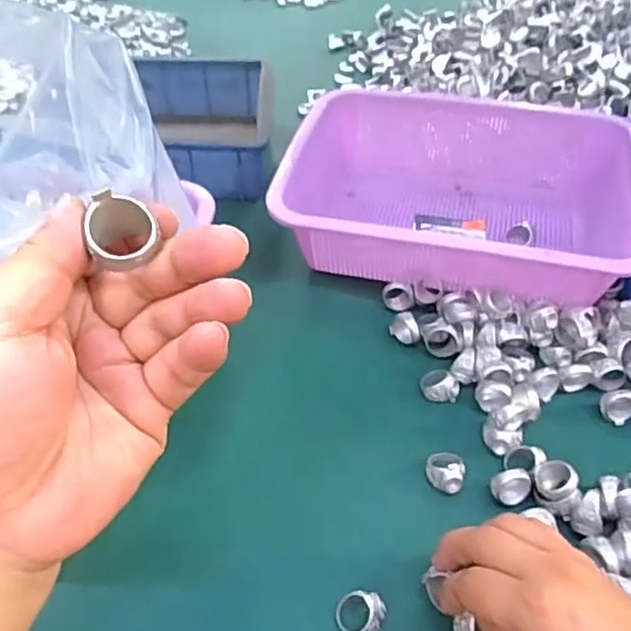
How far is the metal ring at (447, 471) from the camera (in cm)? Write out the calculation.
Endpoints: (447, 452), (447, 494)
True size ≈ 2.9 cm
Size in pixels = 494 - 452 = 42 px
Focal length ≈ 630 px
Depth = focal length · true size / size in pixels = 630 · 2.9 / 42 = 43.5 cm
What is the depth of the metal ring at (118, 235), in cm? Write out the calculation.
Endpoints: (109, 189), (109, 271)
True size ≈ 2.6 cm
Size in pixels = 271 - 189 = 82 px
Depth = focal length · true size / size in pixels = 630 · 2.6 / 82 = 20.0 cm
